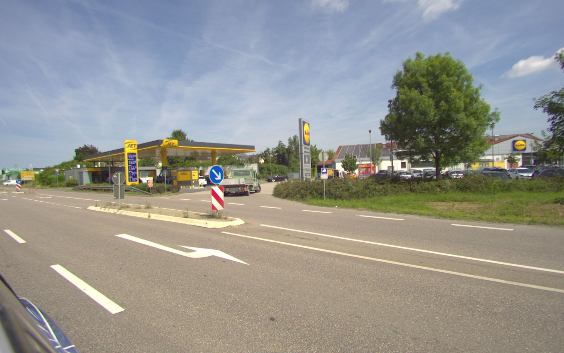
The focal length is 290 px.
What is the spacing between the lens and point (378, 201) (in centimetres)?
1541

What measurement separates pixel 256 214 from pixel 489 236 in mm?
8190

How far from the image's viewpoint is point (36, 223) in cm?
1075

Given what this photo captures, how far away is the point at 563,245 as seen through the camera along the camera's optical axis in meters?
5.96

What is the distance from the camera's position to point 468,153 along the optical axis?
51.0 ft

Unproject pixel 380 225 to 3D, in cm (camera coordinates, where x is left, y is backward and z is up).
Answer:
(-317, -906, -150)

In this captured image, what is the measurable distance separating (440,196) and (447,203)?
79 centimetres

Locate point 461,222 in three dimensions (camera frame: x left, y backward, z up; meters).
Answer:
(-5.79, -9.26, -1.45)

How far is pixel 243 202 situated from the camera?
18713mm

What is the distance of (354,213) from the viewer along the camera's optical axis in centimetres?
1221

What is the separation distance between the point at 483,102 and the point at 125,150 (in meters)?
34.8

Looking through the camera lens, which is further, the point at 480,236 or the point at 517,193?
the point at 517,193

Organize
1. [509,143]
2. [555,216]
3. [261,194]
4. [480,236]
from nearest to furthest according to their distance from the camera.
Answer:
1. [480,236]
2. [555,216]
3. [261,194]
4. [509,143]

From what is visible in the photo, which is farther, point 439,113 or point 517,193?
point 439,113

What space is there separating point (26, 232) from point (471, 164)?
65.7 feet

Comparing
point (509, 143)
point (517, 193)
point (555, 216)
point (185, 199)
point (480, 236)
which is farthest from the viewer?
point (509, 143)

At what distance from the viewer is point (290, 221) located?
33.5 ft

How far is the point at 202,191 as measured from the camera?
109ft

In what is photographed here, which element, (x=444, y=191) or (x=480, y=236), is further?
(x=444, y=191)

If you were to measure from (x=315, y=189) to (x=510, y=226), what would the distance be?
1036 cm

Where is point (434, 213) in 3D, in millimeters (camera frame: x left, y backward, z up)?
(-5993, -11209, -1411)

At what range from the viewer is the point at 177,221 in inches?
386

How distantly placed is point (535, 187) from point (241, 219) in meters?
14.7
